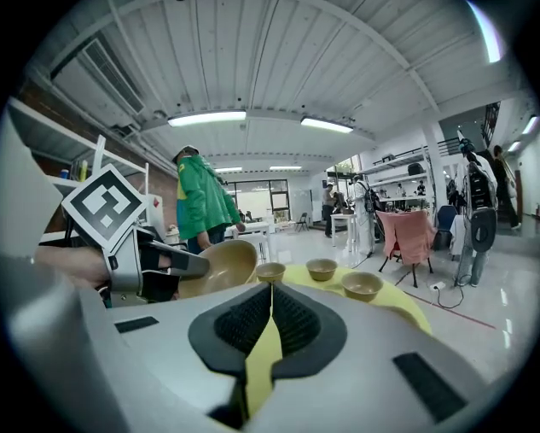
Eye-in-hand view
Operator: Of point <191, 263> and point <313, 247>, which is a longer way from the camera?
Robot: Point <313, 247>.
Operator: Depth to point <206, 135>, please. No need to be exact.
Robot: 2.6 metres.
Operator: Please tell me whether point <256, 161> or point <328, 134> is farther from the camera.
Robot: Point <256, 161>.
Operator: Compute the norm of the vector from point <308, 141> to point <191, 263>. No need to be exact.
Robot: 4.1 metres.
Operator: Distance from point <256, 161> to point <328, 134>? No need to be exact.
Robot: 2.4 metres.
